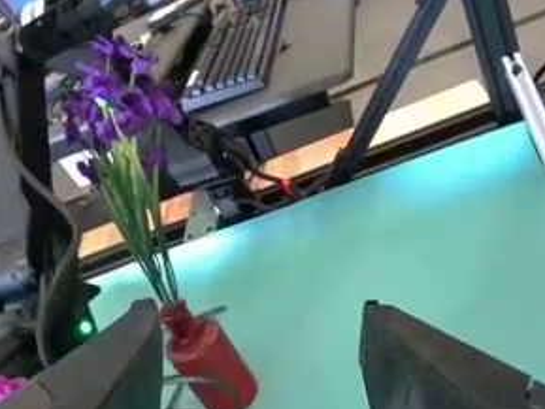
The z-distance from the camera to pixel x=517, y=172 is 70cm.
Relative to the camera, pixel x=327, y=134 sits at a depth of 98cm.
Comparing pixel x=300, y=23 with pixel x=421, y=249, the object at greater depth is pixel x=300, y=23.
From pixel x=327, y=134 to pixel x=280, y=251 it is 31cm.
